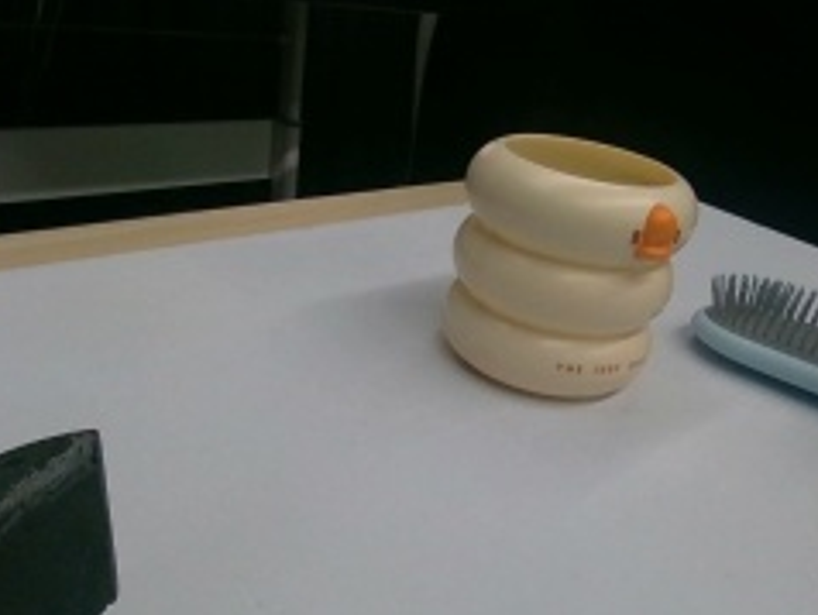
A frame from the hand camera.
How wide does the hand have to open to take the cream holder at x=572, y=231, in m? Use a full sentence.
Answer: The estimated width of the cream holder at x=572, y=231 is 0.099 m.
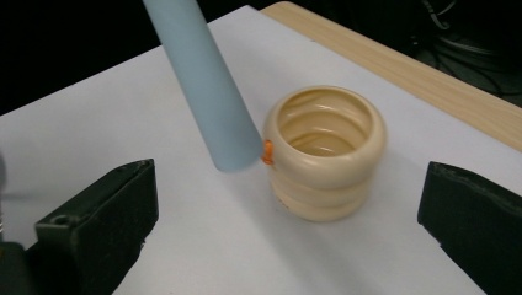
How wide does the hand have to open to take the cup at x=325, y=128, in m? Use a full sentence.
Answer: The estimated width of the cup at x=325, y=128 is 0.090 m.
